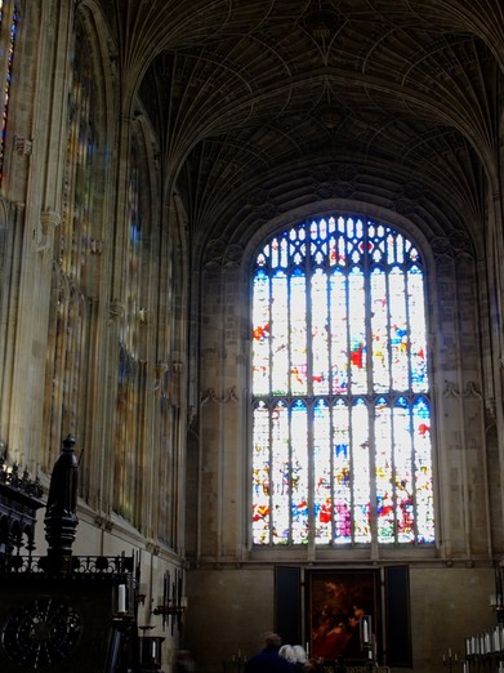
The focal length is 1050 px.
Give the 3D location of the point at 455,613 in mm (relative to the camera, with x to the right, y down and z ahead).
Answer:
(6493, 8789, 33903)

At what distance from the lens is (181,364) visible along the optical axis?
115ft

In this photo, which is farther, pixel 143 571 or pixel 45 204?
pixel 143 571

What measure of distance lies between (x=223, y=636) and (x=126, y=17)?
19814mm

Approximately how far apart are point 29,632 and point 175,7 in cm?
2392

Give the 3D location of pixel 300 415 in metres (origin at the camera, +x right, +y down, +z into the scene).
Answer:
(1.69, 2.71, 36.26)

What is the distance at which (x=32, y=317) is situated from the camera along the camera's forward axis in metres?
20.3

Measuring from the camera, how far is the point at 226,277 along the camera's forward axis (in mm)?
37758

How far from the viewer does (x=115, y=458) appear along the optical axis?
27590 mm

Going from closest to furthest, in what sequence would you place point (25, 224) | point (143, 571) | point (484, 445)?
point (25, 224) → point (143, 571) → point (484, 445)

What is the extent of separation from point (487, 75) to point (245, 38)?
282 inches

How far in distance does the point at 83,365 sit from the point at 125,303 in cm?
345

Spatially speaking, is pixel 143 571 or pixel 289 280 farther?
pixel 289 280

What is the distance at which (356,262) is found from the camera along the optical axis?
37.7m

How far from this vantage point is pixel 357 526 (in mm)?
35001

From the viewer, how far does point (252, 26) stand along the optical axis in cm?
2972

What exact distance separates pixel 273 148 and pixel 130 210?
856 centimetres

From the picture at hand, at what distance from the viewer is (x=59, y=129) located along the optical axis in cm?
2144

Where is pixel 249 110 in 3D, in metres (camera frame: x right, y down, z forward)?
(-0.08, -7.21, 33.03)

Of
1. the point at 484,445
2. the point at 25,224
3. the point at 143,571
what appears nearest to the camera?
the point at 25,224

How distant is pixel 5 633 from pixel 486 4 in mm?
23955

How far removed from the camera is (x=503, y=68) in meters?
26.3

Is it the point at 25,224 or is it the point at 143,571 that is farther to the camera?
the point at 143,571
